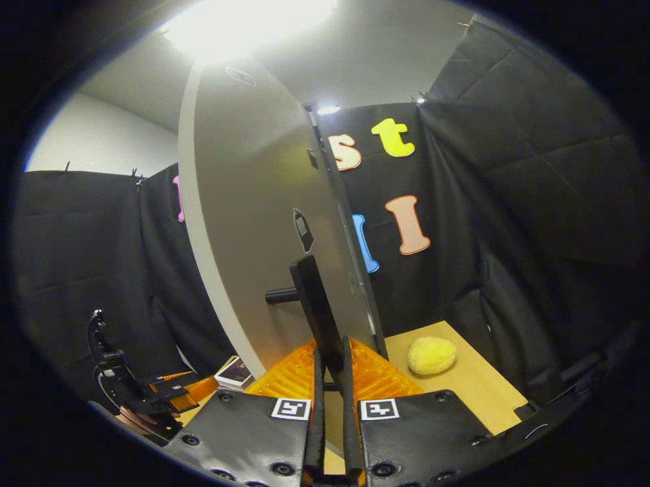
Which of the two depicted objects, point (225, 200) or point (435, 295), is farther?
point (435, 295)

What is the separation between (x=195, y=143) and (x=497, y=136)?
0.894 m

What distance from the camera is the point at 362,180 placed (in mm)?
1003

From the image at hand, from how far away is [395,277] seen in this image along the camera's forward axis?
0.988 meters

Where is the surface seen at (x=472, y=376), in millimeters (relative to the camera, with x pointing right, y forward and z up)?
(456, 431, -471)

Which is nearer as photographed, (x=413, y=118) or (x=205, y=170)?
(x=205, y=170)

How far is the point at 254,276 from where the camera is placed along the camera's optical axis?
0.402ft

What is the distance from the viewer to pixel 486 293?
833mm

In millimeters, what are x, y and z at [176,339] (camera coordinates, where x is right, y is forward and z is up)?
(-855, 895, -610)

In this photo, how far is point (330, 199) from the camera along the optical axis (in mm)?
368

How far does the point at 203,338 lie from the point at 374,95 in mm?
1916

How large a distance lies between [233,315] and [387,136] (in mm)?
1222

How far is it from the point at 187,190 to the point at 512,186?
0.889 meters

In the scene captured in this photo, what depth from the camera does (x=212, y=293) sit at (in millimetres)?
99

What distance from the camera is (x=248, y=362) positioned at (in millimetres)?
99

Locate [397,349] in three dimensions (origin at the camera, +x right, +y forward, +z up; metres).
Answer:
(0.300, 0.772, -0.505)

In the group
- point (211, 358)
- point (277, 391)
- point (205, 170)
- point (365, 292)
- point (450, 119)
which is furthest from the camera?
point (211, 358)

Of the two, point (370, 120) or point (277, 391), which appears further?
point (370, 120)

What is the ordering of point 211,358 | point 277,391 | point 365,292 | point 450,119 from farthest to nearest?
point 211,358, point 450,119, point 365,292, point 277,391

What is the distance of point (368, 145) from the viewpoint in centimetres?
101.5

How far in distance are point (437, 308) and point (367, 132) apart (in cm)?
114.1

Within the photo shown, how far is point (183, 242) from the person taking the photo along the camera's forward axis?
959 millimetres

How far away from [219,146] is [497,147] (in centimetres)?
88.3
